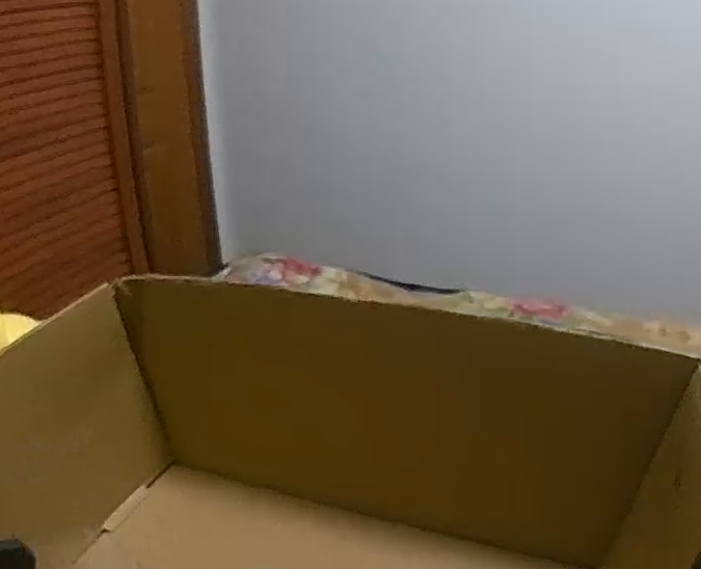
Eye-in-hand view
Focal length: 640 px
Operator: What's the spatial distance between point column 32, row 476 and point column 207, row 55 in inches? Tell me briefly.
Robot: 83.5 inches
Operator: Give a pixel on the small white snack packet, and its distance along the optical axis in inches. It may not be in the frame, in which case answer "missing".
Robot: missing
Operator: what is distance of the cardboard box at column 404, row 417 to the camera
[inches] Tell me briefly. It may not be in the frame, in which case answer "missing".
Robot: 11.5 inches, roughly.
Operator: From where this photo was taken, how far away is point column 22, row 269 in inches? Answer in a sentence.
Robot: It's roughly 39.0 inches from the lens.
